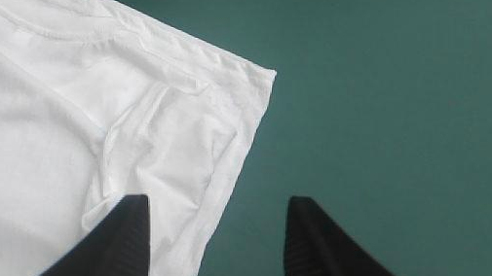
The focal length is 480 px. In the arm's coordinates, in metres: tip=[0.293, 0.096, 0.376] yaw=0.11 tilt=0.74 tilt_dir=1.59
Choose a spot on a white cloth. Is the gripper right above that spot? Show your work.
White cloth: pixel (55, 102)
Going straight down, the gripper lands at: (182, 272)
Error right in the image ≈ -0.118 m
Error up in the image ≈ 0.139 m
Image right, in the arm's axes = (cos(yaw), sin(yaw)) = (cos(0.11), sin(0.11)) = (0.994, 0.110)
Image up, in the arm's axes = (-sin(yaw), cos(yaw)) = (-0.110, 0.994)
Move = error right × image right + error up × image up = -0.118 × (0.994, 0.110) + 0.139 × (-0.110, 0.994) = (-0.133, 0.125) m
Target = tip + move = (0.293, 0.096) + (-0.133, 0.125) = (0.160, 0.221) m
Length of the move = √((-0.133)² + 0.125²) = 0.183 m
Lined up (within 0.02 m)? 0.183 ≥ 0.02, so no
